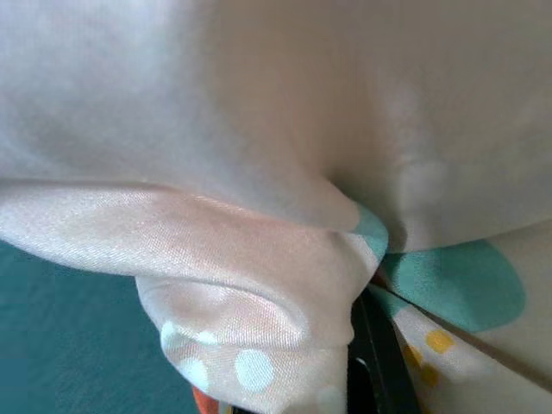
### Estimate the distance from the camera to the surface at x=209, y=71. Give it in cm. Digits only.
6.3

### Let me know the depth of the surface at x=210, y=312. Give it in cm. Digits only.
6.7

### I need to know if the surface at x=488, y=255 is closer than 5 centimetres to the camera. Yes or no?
no

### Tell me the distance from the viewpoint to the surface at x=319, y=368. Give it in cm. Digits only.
6.3

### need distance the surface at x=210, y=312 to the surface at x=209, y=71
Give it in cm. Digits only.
4.5

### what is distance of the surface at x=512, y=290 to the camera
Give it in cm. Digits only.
7.7

